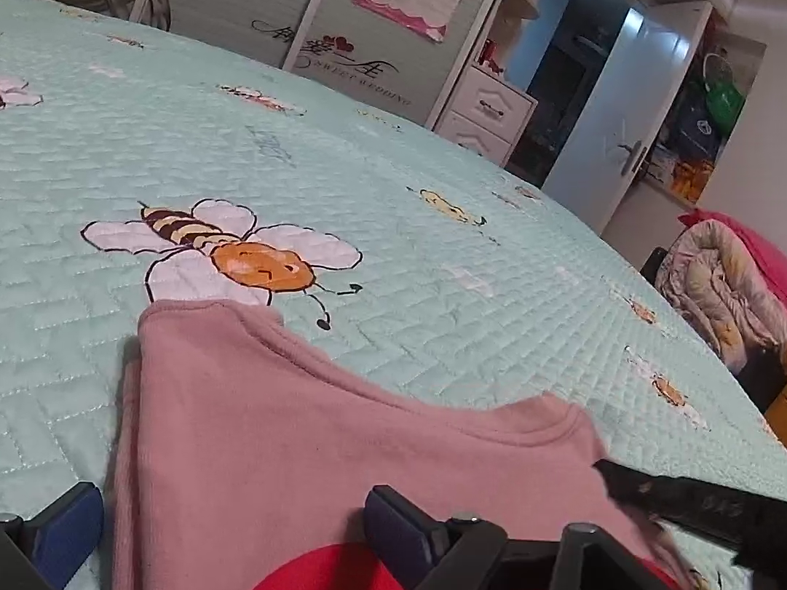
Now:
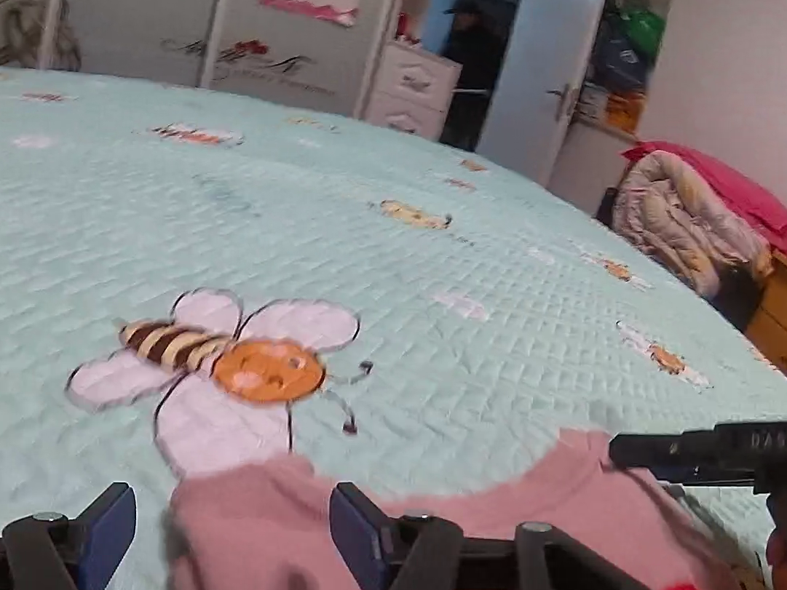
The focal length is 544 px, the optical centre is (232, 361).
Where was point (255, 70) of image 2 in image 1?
[338, 65]
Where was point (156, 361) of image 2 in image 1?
[165, 235]
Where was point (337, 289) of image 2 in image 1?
[349, 232]
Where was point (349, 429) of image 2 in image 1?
[323, 325]
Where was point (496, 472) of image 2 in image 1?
[456, 399]
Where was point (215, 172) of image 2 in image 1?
[268, 128]
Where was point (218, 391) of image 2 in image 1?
[211, 266]
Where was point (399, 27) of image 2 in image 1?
[484, 52]
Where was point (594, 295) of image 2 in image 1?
[609, 320]
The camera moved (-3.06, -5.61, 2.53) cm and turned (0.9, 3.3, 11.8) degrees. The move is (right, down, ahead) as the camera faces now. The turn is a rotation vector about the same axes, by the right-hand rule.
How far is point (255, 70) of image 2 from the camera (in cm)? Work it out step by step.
Match in image 1: (338, 65)
Lens distortion: too large to triangulate
Depth by eye: about 206.8 cm
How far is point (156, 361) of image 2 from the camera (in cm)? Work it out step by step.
Match in image 1: (165, 235)
Lens distortion: small
Without the rotation = (165, 235) rotated by (-0.9, -3.3, -11.8) degrees = (110, 262)
Disparity in y = 262 - 361 = -99 px
Pixels from centre = 262 - 361 = -99 px
Depth = (focal length * move down - pixels from centre * move ahead) / disparity = (544 * (-5.61) - (-99) * 2.53) / (-99) = (-3051.84 - (-250.47)) / (-99) = -2801.37 / (-99) = 28.3 cm
